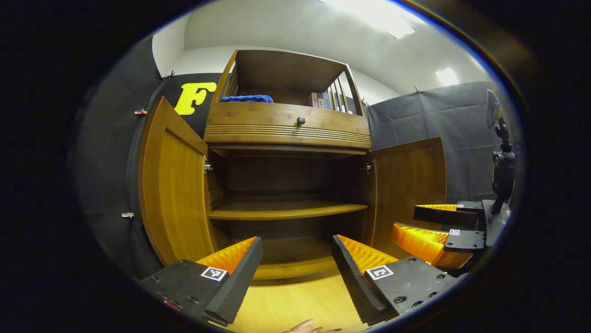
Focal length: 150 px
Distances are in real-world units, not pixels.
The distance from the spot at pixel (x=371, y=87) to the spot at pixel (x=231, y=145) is 2.069 m.
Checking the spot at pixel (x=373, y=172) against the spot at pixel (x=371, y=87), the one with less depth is the spot at pixel (x=373, y=172).
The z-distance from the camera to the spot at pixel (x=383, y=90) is 1.651 m.
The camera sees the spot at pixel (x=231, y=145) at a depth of 0.398 m.
